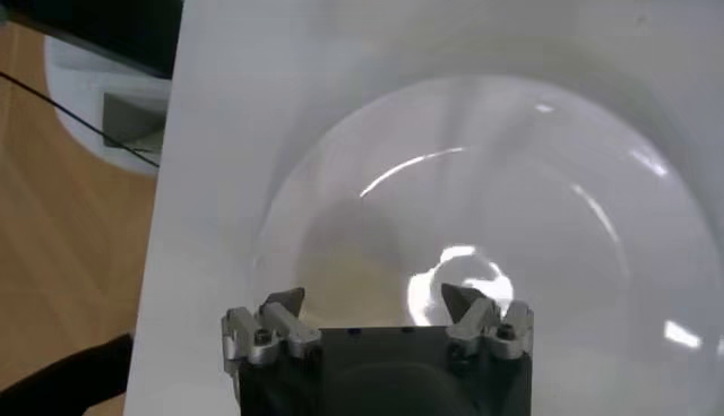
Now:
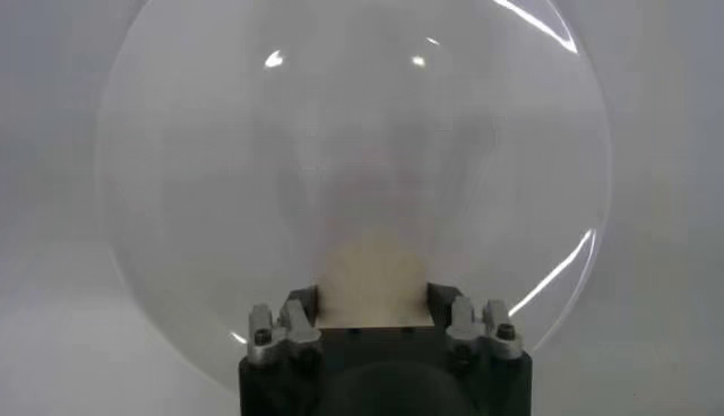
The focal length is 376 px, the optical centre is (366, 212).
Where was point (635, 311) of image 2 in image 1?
out of view
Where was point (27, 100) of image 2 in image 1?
[197, 200]
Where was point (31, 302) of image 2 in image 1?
[178, 366]
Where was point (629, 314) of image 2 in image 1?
out of view
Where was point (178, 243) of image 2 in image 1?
hidden
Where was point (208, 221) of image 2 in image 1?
hidden
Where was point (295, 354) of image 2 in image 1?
on the gripper
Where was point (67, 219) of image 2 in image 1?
[213, 305]
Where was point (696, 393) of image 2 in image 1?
out of view
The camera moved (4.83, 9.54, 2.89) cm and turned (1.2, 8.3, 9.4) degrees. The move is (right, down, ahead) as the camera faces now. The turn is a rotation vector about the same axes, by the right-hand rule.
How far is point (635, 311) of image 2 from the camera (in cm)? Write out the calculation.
In image 1: out of view, so can't triangulate
Depth ~ 25.5 cm
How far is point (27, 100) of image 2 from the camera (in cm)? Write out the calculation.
In image 1: (197, 200)
Lens distortion: small
With the camera's turn undone = (197, 200) rotated by (-1.2, -8.3, -9.4) degrees = (128, 242)
Shift in y = 242 - 100 = 142 px
Pixels from centre = 242 - 212 = 30 px
Depth = (focal length * move down - pixels from centre * move ahead) / shift = (376 * 9.54 - 30 * 2.89) / 142 = (3587.04 - 86.7) / 142 = 3500.34 / 142 = 24.7 cm
